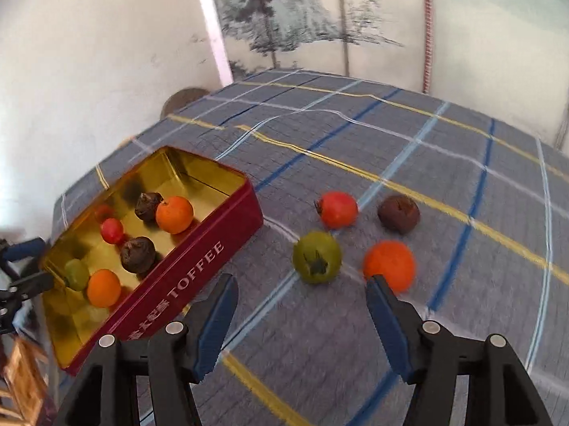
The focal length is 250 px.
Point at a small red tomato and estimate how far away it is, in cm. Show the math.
Position in the image: (337, 208)
Opposite edges: (318, 213), (357, 204)
Apparent span = √((357 − 318)² + (213 − 204)²) = 40 px
Actual span ≈ 3.4 cm
Depth = focal length × actual span ÷ apparent span = 250 × 3.4 ÷ 40 = 21.2 cm
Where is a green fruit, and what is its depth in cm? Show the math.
Position in the image: (316, 252)
Opposite edges: (304, 236), (331, 279)
Apparent span = √((331 − 304)² + (279 − 236)²) = 51 px
Actual span ≈ 3.6 cm
Depth = focal length × actual span ÷ apparent span = 250 × 3.6 ÷ 51 = 17.6 cm
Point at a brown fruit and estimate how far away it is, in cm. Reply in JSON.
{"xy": [399, 214], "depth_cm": 19.7}
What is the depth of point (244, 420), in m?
0.115
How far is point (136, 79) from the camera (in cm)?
119.7
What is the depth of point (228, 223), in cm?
19.3
